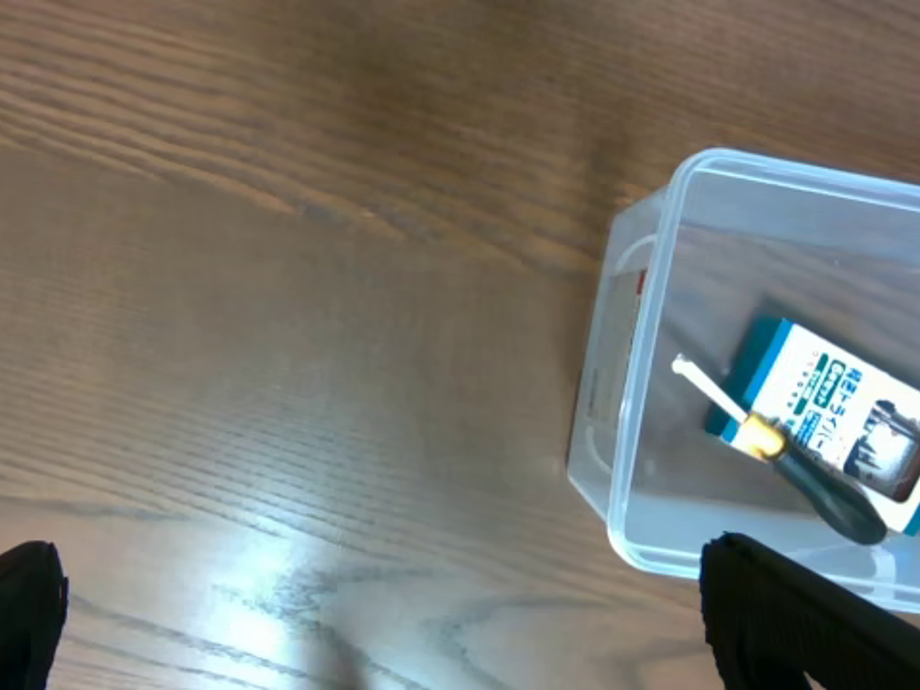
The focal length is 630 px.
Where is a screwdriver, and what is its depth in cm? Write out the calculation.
Location: (840, 501)
Opposite edges: (675, 361), (883, 539)
Span in the image = √((883 − 675)² + (539 − 361)²) = 274 px
Real span ≈ 15.3 cm
Depth = focal length × real span / span in the image = 630 × 15.3 / 274 = 35.2 cm
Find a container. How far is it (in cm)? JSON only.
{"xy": [869, 257], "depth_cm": 37.3}
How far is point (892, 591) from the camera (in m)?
0.317
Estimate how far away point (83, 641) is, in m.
0.348
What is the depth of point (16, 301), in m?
0.339
